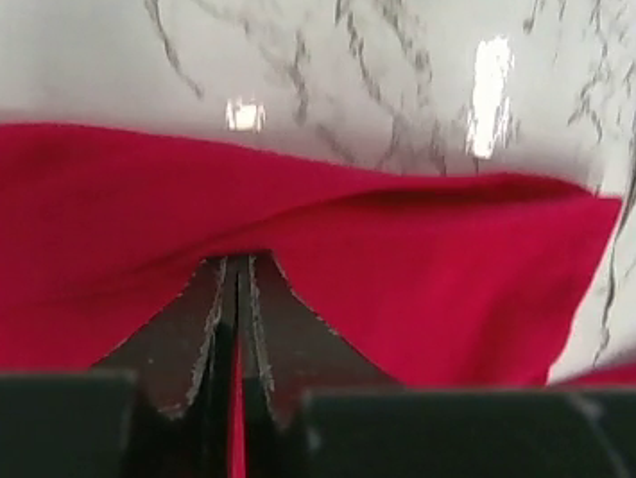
distance from camera to the red cloth at pixel 20,217 (mm): 130
camera-to-point 403,460 distance (mm): 33
more distant: point 68,174 or point 387,244: point 387,244
point 115,154/point 613,373 farther from lens: point 613,373
estimated depth of point 536,321 (mm): 184
point 321,97 observed depth (mm): 148
